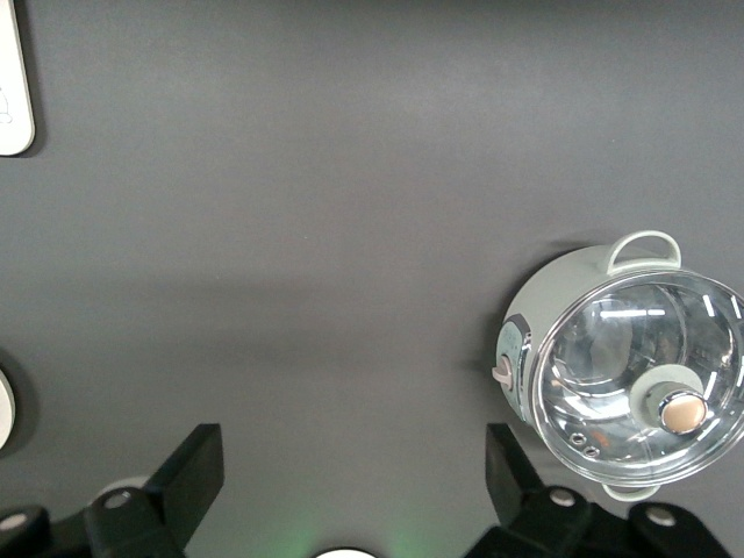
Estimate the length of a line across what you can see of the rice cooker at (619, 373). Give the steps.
Actual span ~ 23.6 cm
Endpoints: (547, 446), (713, 280)
Span in the image = sqrt((713 - 547)**2 + (446 - 280)**2) = 235 px
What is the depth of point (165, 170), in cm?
53.5
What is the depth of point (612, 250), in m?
0.445
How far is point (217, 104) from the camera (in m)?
0.516
